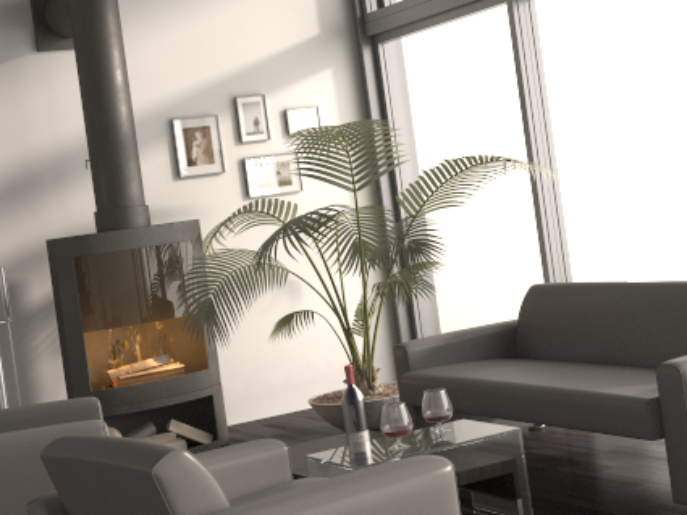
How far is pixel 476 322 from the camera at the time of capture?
30.5ft

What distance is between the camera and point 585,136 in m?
9.73

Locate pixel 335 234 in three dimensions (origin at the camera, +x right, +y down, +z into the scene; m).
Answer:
(-0.05, -0.14, 8.61)

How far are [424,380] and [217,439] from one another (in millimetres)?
1951

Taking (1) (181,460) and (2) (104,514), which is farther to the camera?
(2) (104,514)

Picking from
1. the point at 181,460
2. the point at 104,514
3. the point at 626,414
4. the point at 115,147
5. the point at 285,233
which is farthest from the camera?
the point at 115,147

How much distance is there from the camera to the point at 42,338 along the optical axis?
8.04 meters

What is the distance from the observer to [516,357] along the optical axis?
6906 mm

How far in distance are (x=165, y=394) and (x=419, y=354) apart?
1.59 metres

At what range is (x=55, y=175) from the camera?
8.09 metres

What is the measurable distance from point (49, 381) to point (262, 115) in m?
2.02

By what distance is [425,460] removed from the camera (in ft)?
12.6

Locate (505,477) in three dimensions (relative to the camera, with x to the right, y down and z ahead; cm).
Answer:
(59, 79, 520)

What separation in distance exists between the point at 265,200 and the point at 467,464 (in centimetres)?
377

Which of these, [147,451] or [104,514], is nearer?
[147,451]

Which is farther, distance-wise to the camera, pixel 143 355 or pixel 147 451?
pixel 143 355

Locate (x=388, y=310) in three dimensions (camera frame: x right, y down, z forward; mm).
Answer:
(286, 333, 9020)

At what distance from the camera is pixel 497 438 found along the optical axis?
531cm

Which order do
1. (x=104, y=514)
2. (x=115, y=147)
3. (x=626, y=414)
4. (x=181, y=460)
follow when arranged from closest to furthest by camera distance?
1. (x=181, y=460)
2. (x=104, y=514)
3. (x=626, y=414)
4. (x=115, y=147)

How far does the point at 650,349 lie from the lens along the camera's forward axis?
5985 mm

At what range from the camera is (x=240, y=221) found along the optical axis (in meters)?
7.76

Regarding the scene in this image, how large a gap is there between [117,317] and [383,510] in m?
4.01

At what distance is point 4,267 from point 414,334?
105 inches
